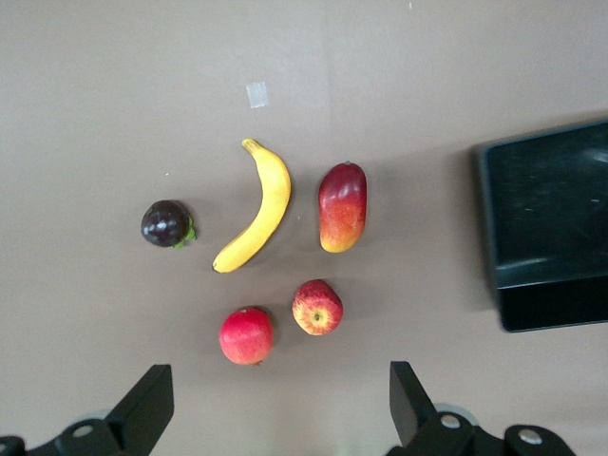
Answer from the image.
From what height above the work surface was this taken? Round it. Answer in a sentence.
The lens's height over the work surface is 0.51 meters.
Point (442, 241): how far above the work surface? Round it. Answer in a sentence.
Point (442, 241) is 0.00 meters above the work surface.
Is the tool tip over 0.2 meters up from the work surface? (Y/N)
Y
